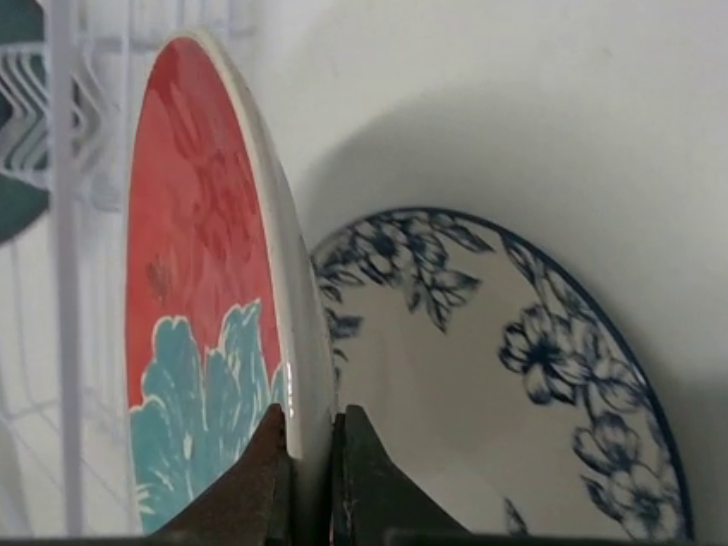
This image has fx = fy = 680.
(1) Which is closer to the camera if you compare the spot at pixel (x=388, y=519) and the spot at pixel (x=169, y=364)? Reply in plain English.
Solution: The spot at pixel (x=388, y=519), I think.
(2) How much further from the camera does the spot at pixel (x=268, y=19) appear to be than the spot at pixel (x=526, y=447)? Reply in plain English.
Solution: It's 10.6 centimetres farther away.
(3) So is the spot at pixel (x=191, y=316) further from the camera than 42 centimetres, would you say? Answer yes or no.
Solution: no
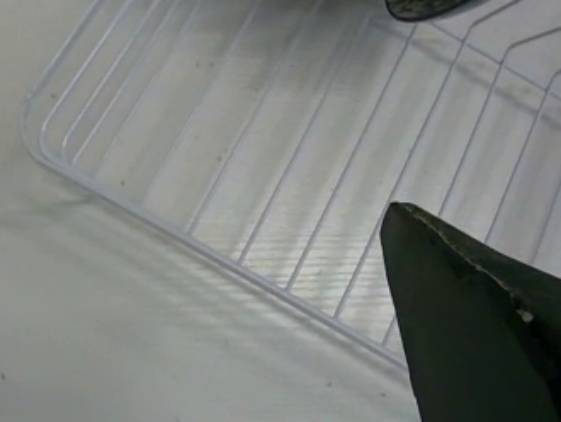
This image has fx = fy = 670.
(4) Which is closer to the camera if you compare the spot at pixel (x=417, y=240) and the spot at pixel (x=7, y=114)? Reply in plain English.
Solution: The spot at pixel (x=417, y=240), I think.
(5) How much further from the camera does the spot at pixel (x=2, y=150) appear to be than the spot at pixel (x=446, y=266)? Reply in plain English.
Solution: It's 22.2 centimetres farther away.
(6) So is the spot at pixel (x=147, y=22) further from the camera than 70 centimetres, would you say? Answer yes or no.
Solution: no
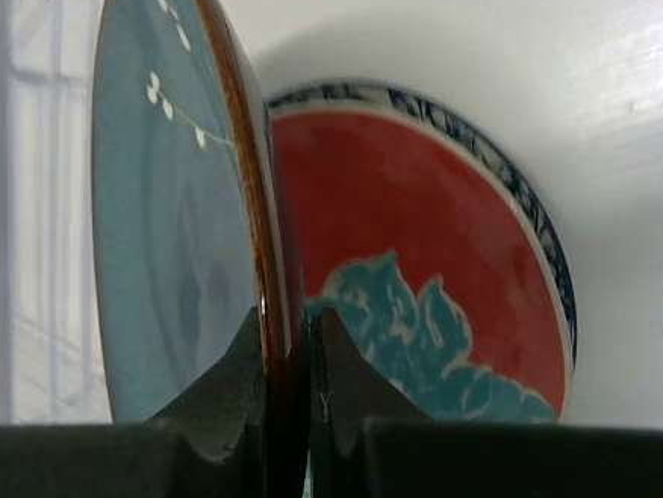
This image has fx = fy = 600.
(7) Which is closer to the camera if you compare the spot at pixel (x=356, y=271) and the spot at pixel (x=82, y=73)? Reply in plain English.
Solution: The spot at pixel (x=356, y=271), I think.
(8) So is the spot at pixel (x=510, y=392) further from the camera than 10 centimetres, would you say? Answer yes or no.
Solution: yes
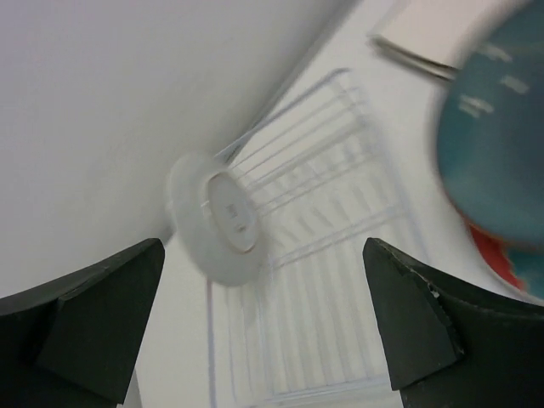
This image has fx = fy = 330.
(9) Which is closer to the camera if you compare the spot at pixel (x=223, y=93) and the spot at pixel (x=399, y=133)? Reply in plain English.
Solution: The spot at pixel (x=399, y=133), I think.
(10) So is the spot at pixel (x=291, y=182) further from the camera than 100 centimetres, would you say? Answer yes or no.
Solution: no
